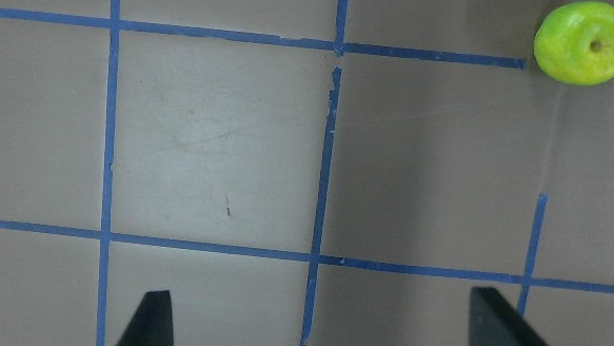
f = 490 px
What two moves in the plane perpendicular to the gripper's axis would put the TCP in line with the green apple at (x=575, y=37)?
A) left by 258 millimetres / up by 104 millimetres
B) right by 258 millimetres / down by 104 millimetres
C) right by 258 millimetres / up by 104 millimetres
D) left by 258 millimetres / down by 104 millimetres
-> C)
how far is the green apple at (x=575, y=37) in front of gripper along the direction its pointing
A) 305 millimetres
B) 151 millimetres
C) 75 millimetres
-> A)
